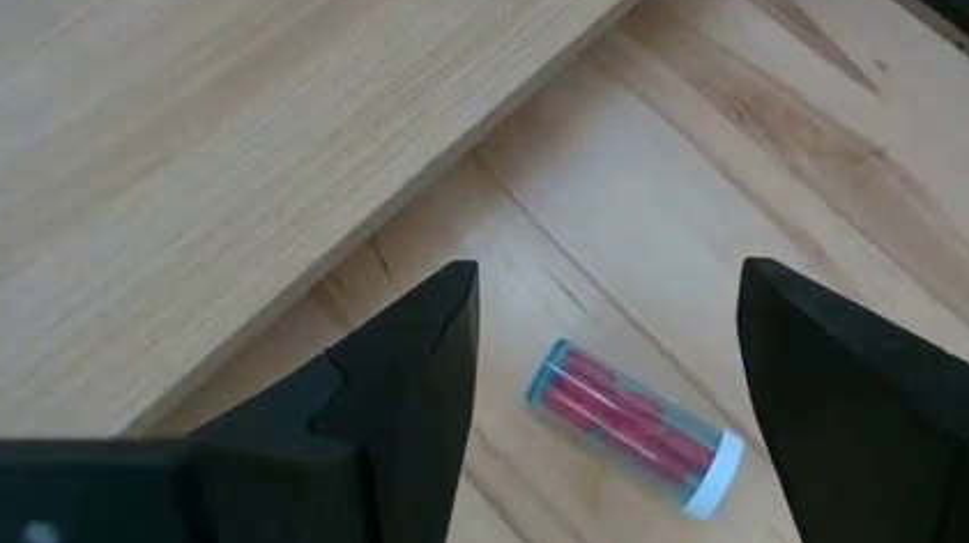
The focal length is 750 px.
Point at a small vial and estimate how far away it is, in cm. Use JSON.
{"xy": [666, 445], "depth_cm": 21.9}
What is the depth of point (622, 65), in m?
0.28
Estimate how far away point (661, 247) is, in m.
0.26
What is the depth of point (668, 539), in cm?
22.5
